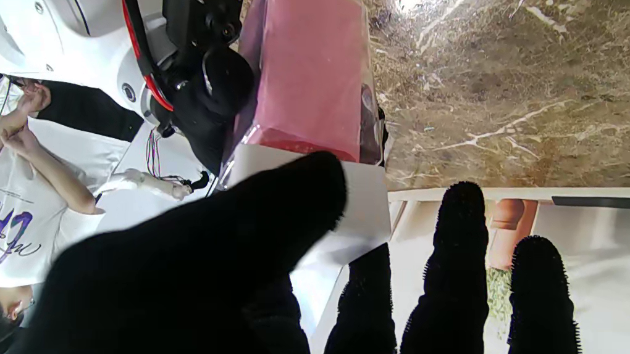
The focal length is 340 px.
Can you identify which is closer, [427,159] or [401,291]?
[427,159]

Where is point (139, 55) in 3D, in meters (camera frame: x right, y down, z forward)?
(-0.103, -0.072, 0.208)

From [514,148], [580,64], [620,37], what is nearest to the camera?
[620,37]

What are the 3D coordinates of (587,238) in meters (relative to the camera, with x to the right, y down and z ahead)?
(0.471, 0.107, 0.545)

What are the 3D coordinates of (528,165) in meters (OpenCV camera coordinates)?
(0.342, -0.018, 0.516)

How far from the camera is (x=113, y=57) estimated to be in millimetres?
222

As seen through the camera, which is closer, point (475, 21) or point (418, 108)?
point (475, 21)

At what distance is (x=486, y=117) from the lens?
0.442 meters

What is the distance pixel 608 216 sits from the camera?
20.93 inches

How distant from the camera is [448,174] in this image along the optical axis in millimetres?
705

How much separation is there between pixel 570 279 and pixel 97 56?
70.4 cm

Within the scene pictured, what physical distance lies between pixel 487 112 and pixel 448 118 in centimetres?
6.3

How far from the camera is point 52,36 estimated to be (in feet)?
0.734

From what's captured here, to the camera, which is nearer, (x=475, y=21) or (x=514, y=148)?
(x=475, y=21)

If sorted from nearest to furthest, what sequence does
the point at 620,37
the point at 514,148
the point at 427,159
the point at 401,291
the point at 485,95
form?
the point at 620,37 → the point at 485,95 → the point at 514,148 → the point at 427,159 → the point at 401,291

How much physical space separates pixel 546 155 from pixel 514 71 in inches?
7.64

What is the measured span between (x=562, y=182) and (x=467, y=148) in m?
0.160

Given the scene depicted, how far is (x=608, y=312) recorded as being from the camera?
18.81 inches

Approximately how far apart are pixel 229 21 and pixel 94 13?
0.290 feet

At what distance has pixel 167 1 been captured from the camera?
19.8 cm

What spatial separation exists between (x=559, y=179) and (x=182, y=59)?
0.570m

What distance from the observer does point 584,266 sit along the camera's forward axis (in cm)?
53.2

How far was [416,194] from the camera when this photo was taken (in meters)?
0.959
